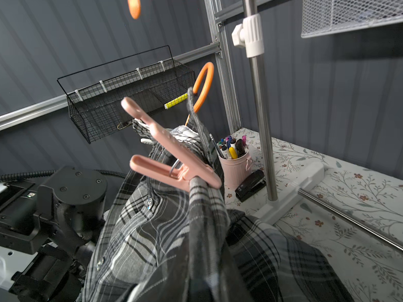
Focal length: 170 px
Question: Depth estimate for the spot at 212,286, please.
(A) 102mm
(B) 23mm
(C) 62mm
(D) 37mm
Answer: C

Question: What's the distance from my viewpoint to the spot at 226,17?
(A) 339mm
(B) 638mm
(C) 181mm
Answer: B

Question: Say which is more distant from the camera: the spot at 175,86 or the spot at 391,133.
(A) the spot at 391,133
(B) the spot at 175,86
Answer: B

Question: Is the gap between the camera and the spot at 109,153 smaller than 900mm?
(A) No
(B) Yes
Answer: B

